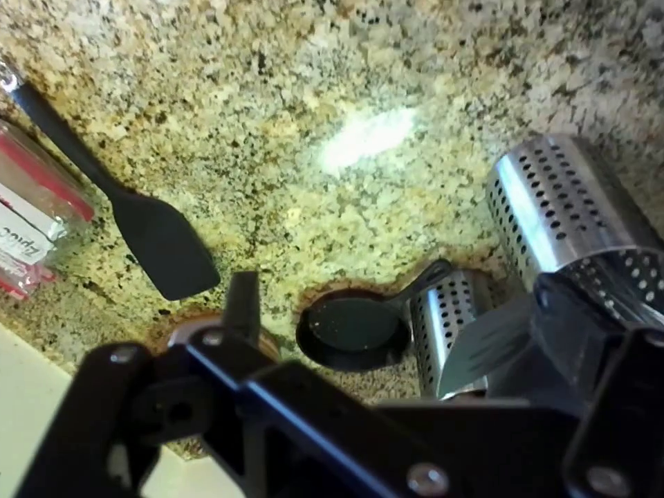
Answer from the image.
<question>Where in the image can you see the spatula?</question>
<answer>(x=161, y=242)</answer>
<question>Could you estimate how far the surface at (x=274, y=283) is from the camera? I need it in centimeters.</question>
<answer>68.7 cm</answer>
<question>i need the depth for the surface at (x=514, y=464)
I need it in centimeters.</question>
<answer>8.5 cm</answer>
